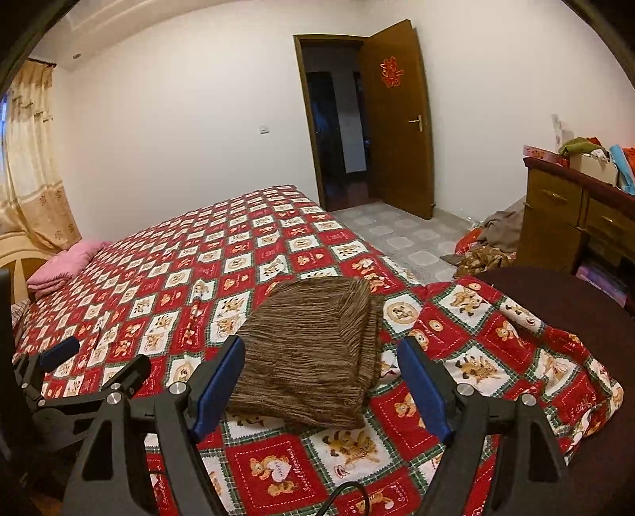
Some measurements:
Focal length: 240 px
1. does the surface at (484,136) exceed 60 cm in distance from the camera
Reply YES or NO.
YES
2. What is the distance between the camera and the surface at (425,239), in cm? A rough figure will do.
191 cm
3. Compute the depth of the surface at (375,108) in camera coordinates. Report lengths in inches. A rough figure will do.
87 in
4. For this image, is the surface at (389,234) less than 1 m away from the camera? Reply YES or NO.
NO
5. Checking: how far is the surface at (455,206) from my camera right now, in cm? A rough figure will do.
191 cm
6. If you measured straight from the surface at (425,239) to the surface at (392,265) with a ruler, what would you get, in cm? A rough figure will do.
160 cm
